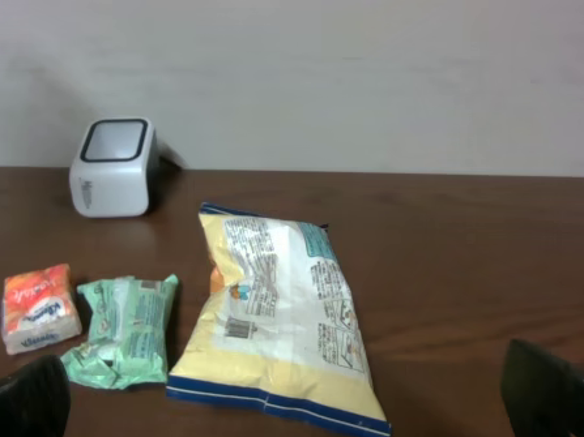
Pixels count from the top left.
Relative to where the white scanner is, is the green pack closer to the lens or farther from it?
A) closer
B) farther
A
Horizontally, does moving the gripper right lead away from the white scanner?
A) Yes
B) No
A
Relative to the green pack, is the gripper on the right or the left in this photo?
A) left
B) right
B
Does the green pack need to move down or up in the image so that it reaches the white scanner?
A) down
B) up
B
